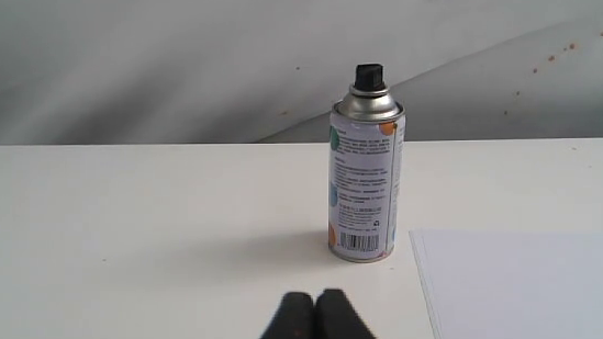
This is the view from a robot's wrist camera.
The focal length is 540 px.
What width must the gripper clear to close on the can at pixel (365, 178) (centimetres)? Answer in JSON.
=> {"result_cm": 5.8}
What's the depth to the can at pixel (365, 178) (centimetres)? Answer in JSON.
=> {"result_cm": 43.6}
Camera-to-paper at pixel (553, 319) range (centimetres)? Answer in JSON.
=> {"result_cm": 40.1}
length the can at pixel (365, 178) please
(in centimetres) Answer in JSON.
=> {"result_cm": 16.5}
